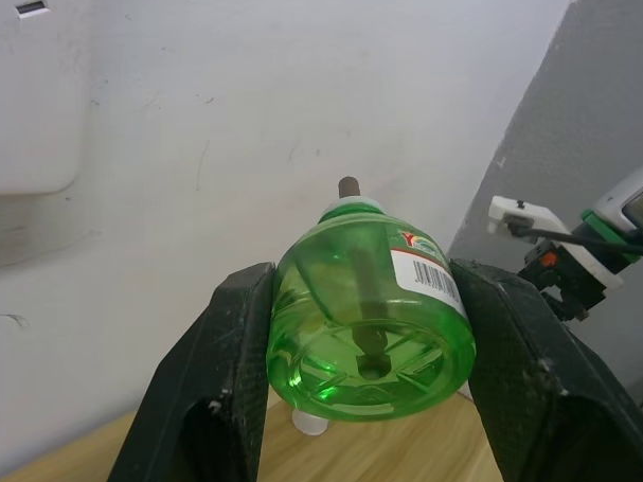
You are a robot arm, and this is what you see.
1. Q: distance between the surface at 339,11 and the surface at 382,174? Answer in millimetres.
175 mm
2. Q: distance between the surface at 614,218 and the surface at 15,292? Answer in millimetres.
371 mm
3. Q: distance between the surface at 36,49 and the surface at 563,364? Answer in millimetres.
151 mm
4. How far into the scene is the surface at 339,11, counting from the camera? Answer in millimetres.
251 mm
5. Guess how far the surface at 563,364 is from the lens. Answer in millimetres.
60 mm
